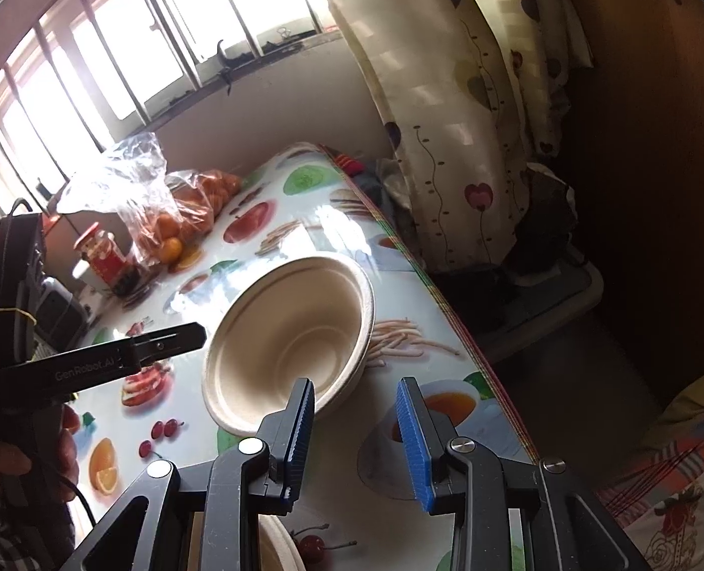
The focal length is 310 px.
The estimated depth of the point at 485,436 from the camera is 144 millimeters.
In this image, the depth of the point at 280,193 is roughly 431 millimeters.
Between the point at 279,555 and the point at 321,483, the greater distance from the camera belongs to the point at 321,483.
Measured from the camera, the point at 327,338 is 222 millimeters away.
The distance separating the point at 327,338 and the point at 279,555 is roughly 151 millimeters.
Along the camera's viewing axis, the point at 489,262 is 432 millimeters out.
